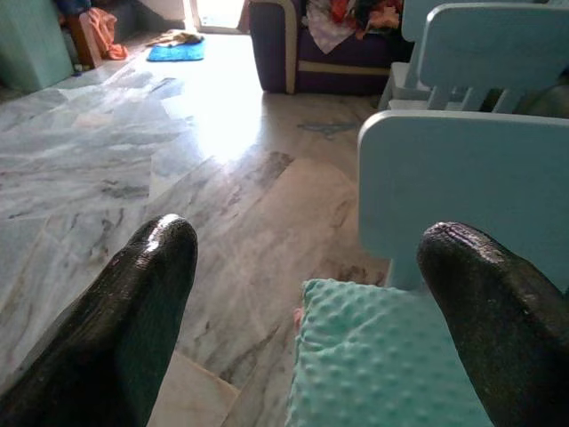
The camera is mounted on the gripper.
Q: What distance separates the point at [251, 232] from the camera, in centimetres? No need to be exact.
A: 114 cm
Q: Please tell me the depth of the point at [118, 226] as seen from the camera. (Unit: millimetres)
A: 1151 mm
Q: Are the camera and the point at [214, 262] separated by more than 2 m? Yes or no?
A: No
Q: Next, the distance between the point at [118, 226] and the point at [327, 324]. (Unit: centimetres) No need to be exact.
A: 94 cm
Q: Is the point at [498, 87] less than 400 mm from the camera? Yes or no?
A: No
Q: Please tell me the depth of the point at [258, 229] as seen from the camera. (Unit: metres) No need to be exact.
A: 1.16 m
